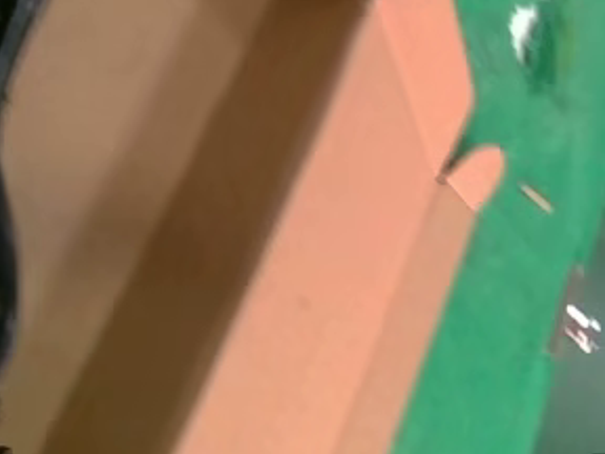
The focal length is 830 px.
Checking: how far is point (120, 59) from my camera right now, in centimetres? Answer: 30.1 centimetres
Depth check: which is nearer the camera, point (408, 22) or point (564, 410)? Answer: point (408, 22)
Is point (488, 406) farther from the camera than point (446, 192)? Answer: yes
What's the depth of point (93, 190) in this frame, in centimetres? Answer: 30.3 centimetres
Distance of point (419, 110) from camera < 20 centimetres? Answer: no
